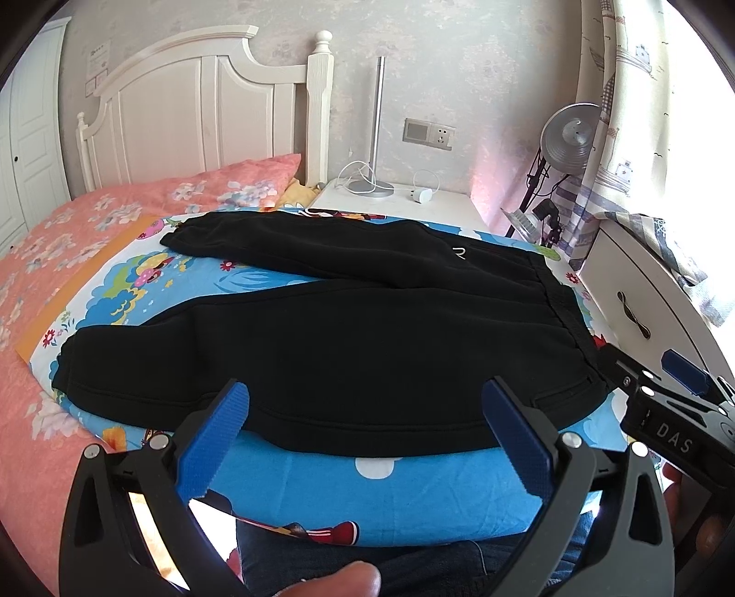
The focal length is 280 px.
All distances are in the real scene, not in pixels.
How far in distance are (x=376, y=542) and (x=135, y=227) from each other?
90.1 cm

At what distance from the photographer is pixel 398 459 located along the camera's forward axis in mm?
246

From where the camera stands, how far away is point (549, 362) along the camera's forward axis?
0.323 meters

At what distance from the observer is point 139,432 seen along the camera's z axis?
0.220 metres

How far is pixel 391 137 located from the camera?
86.6cm

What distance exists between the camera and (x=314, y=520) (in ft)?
0.634

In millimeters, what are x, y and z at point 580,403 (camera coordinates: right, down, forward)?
(280, 132, 277)

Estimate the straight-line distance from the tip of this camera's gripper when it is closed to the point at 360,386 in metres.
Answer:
0.174

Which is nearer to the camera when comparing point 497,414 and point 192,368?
point 497,414

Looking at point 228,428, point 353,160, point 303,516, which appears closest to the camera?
point 228,428

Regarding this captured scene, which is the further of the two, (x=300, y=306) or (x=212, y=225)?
(x=212, y=225)

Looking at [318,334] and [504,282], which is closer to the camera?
[318,334]

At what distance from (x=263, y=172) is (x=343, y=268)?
1.916 feet

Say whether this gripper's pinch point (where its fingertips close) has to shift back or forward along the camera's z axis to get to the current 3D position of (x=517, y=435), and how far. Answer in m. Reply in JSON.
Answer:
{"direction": "back", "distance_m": 0.051}

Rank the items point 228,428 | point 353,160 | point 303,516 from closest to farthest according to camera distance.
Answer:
point 228,428 → point 303,516 → point 353,160

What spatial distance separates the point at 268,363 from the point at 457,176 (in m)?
0.930

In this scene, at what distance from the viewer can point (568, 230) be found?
657 millimetres

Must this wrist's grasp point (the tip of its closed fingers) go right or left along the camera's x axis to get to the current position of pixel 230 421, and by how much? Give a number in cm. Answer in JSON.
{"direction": "left", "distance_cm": 5.2}

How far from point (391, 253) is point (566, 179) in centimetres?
76.4

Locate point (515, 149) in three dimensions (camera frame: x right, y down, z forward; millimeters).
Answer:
(538, -556, 817)

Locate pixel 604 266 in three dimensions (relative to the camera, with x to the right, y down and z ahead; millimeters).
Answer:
(520, -80, 457)

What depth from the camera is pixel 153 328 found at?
31.1cm

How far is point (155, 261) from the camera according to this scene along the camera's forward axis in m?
0.483

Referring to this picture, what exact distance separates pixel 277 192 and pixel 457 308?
0.617m

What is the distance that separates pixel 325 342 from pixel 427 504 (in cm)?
21.5

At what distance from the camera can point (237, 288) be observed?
41.7 centimetres

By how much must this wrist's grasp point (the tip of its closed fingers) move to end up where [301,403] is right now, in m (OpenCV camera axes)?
(-0.067, 0.068, 0.142)
